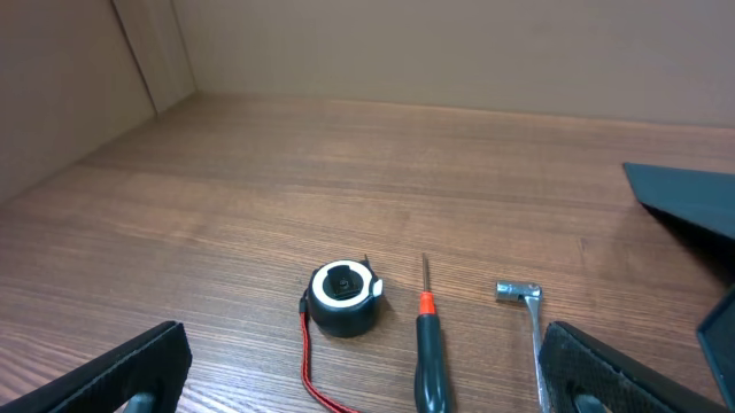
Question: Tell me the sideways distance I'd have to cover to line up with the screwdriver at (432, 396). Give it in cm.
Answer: Right by 4 centimetres.

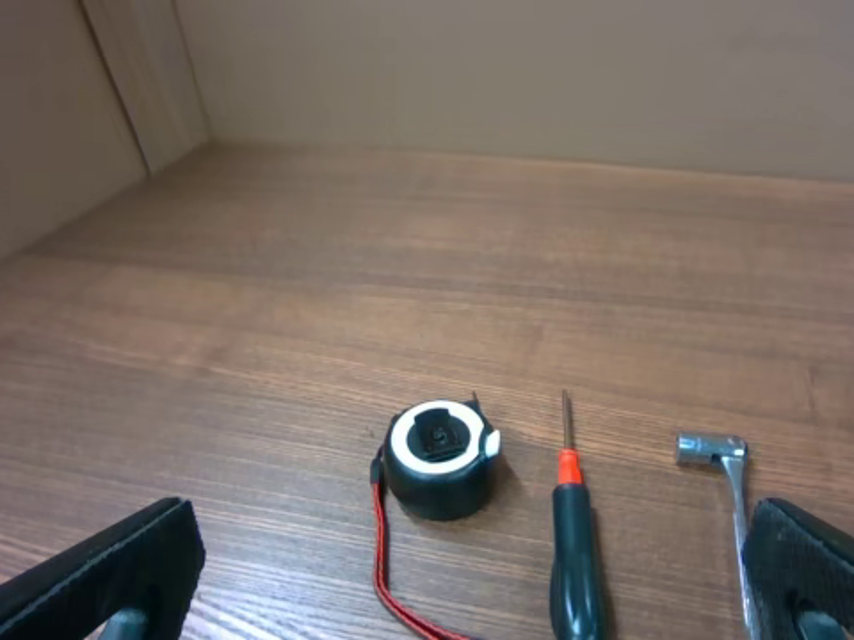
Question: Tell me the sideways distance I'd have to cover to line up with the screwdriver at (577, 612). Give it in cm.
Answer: Right by 4 centimetres.

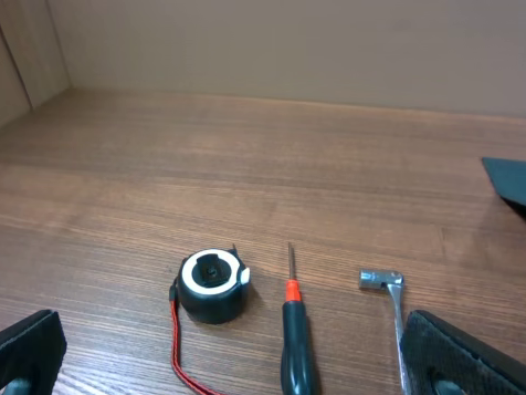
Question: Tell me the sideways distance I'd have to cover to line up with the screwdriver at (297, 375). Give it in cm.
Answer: Right by 4 centimetres.

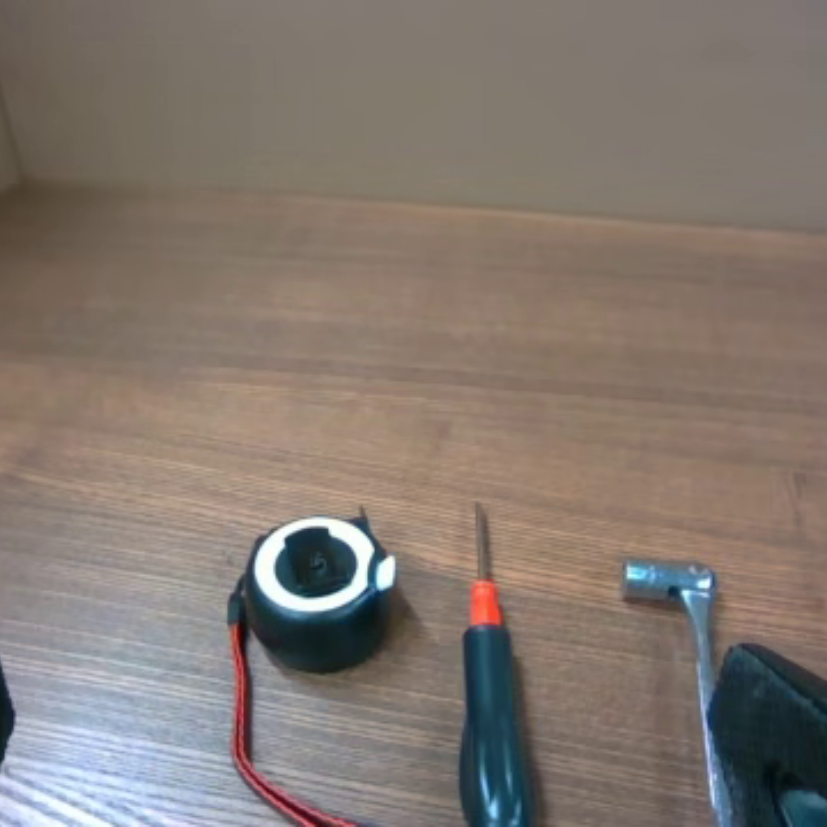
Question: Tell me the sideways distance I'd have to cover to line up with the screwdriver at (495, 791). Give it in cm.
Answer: Right by 4 centimetres.

